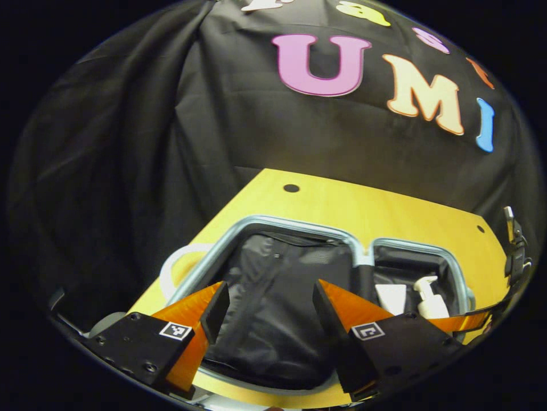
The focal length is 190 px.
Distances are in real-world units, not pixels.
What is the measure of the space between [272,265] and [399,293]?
0.24 m

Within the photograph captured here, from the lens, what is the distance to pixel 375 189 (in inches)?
23.32

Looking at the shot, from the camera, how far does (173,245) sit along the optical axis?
717 mm

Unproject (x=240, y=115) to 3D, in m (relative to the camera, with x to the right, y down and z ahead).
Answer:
(-0.125, -0.386, 0.601)

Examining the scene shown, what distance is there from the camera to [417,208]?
0.49 meters

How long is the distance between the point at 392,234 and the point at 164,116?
2.834ft

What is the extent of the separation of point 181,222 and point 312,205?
1.921 ft

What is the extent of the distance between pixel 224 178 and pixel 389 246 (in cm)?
67.9

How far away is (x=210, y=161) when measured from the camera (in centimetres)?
71.3

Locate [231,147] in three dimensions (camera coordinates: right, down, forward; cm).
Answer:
(-17.2, -27.0, 70.1)

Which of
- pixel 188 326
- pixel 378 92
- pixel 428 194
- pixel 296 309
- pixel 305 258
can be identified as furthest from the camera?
pixel 428 194

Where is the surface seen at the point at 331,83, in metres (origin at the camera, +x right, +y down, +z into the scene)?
(0.184, -0.445, 0.437)

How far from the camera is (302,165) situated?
0.66 meters

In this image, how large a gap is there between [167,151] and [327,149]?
0.61m

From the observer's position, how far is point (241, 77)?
0.50 metres

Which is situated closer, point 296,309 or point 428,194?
point 296,309

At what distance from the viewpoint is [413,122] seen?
0.42 metres

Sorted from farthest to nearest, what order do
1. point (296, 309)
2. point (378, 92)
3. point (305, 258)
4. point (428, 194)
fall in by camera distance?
point (428, 194) > point (378, 92) > point (305, 258) > point (296, 309)

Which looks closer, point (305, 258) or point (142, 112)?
point (305, 258)

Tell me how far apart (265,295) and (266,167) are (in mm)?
576

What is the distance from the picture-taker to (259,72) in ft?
1.56

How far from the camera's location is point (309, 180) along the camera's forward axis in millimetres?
634
